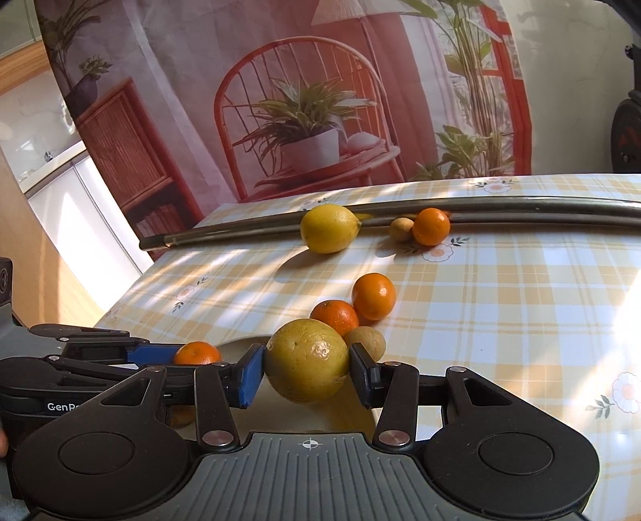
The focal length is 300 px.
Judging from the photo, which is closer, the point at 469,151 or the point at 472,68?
the point at 472,68

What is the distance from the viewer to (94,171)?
3.217 ft

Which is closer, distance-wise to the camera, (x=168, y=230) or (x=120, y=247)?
(x=168, y=230)

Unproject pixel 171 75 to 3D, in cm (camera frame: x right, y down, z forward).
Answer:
(-30.2, -45.6, 49.9)

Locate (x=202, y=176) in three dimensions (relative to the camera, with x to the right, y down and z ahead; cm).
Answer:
(-25.0, -24.7, 65.4)

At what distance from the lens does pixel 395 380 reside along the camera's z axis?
0.086 m

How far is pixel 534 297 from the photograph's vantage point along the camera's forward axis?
17.9cm

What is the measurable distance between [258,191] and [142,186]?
29.5 centimetres

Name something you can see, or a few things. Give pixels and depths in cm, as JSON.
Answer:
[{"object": "yellow-green citrus", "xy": [307, 365], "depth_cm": 11.6}]

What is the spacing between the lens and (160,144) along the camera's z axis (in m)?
0.585

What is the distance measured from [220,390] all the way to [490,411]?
0.239 feet

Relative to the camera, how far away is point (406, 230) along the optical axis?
0.926ft

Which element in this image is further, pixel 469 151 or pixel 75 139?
pixel 75 139

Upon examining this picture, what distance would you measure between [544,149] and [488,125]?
282mm

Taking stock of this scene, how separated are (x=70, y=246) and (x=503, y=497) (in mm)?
1332

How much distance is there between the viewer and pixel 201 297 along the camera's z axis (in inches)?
13.99

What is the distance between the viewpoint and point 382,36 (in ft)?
1.645

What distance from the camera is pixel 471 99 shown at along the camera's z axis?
0.598 metres
